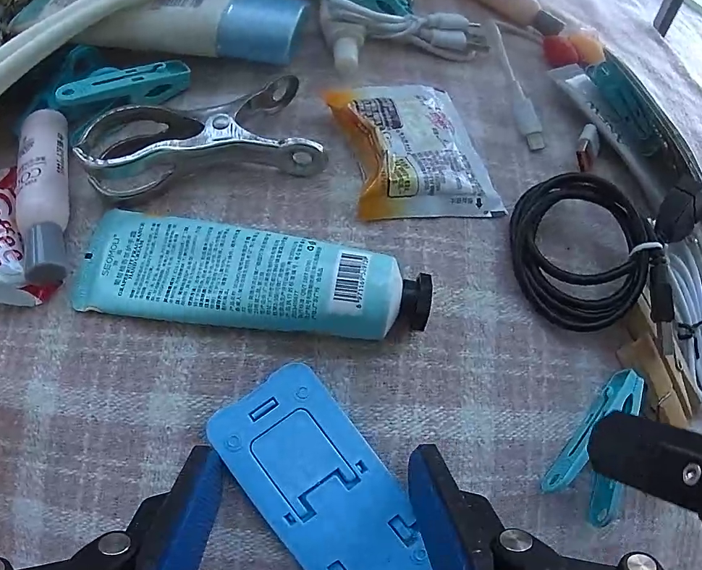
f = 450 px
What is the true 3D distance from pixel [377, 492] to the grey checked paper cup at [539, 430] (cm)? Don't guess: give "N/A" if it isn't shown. N/A
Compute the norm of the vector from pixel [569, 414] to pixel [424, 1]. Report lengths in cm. 21.6
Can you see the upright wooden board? No.
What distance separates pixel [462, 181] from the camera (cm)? 15.3
